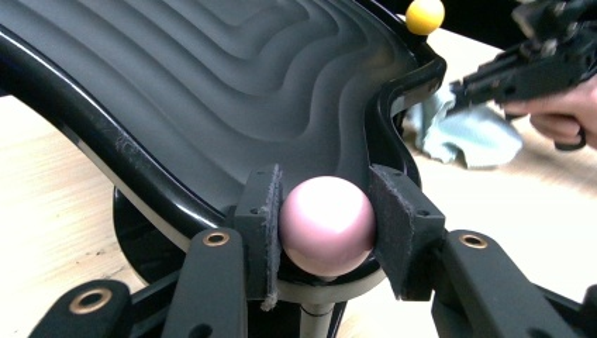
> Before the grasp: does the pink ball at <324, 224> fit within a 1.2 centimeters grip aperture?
No
